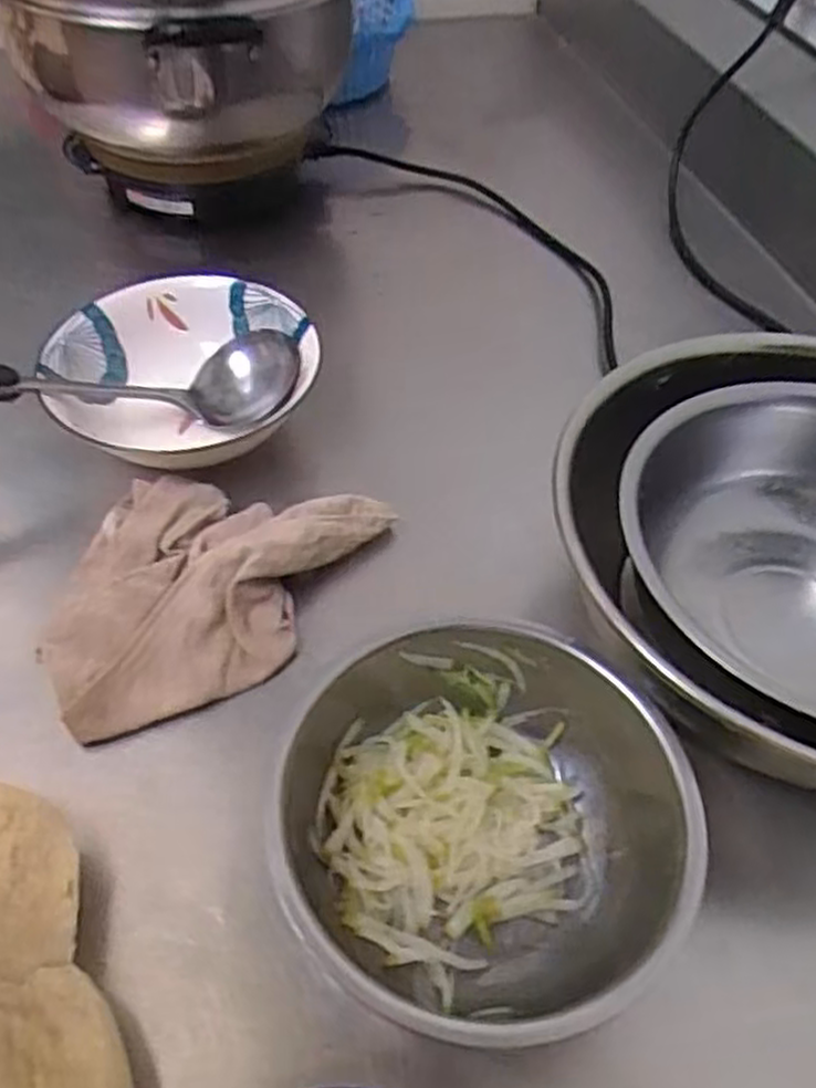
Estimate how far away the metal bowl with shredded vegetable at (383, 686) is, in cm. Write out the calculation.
Endpoints: (266, 835), (707, 835)
Physical size ~ 22.3 cm
Apparent size = 707 - 266 = 441 px
Focal length ~ 830 px
Depth = focal length * physical size / apparent size = 830 * 22.3 / 441 = 42.0 cm
